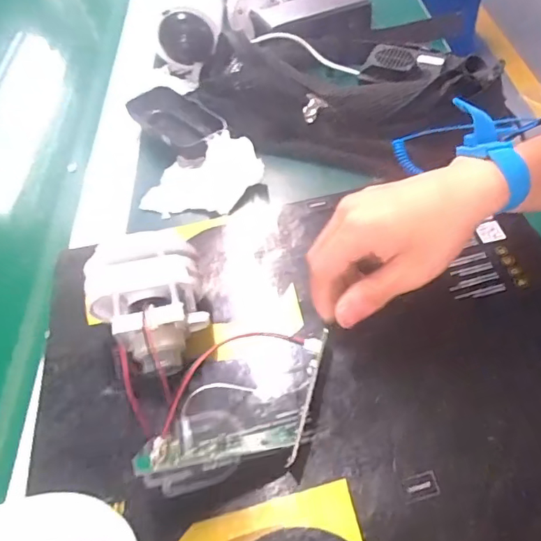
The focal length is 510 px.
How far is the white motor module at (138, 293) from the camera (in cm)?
32.2
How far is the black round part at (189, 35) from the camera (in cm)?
53.8
